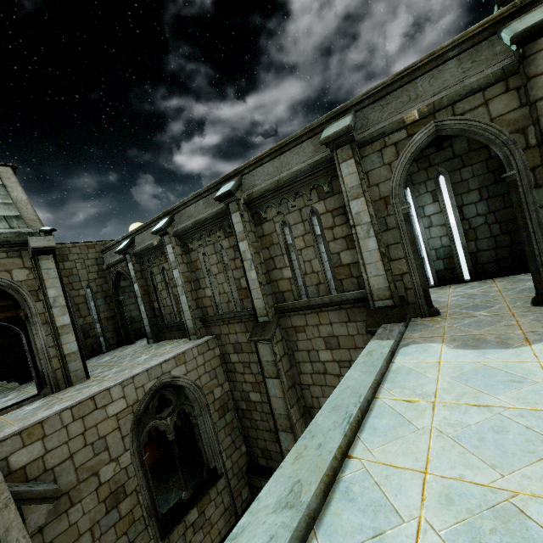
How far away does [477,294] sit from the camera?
678 cm

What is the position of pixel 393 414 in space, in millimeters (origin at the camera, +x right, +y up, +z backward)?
(1386, -1627, -3090)

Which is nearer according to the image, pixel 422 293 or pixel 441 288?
pixel 422 293

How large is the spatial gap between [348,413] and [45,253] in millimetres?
9914

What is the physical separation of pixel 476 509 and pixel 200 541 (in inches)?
398

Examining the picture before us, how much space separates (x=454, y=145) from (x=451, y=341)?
6383mm

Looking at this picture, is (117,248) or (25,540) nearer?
(25,540)

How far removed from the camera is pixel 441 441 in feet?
8.28

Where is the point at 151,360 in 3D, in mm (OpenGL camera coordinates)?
(-4076, -3010, -9219)

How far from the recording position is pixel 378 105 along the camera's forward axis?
6121 mm

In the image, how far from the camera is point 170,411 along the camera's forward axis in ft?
29.0

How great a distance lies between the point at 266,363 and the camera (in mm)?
8375

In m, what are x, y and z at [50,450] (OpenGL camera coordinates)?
(-5.02, -4.08, -6.17)

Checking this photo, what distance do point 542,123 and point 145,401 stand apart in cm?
1084

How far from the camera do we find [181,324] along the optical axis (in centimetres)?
1141

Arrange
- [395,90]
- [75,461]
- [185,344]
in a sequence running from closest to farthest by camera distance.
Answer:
[395,90] < [75,461] < [185,344]

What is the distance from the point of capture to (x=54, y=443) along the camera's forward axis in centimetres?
625

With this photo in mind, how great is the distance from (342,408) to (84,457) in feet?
22.9

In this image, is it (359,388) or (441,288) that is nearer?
(359,388)

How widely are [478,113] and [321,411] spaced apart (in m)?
5.96

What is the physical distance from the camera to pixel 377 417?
310cm

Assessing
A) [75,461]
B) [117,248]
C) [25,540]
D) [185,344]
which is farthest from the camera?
[117,248]

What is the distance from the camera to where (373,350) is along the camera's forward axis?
15.7 ft
